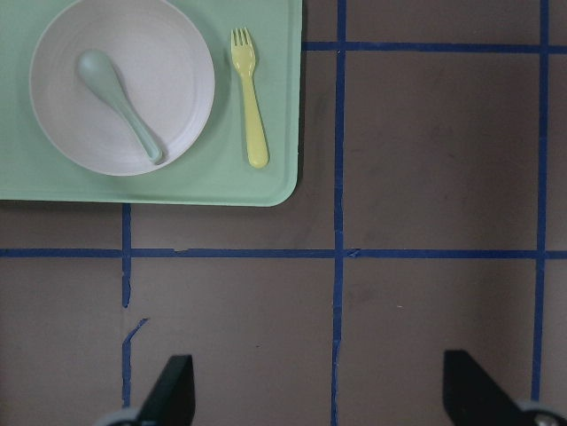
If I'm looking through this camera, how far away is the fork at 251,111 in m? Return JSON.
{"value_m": 0.462}
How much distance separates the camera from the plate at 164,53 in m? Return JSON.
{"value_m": 0.465}
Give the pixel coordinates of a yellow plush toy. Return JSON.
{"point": null}
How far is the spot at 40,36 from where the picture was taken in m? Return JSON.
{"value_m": 0.443}
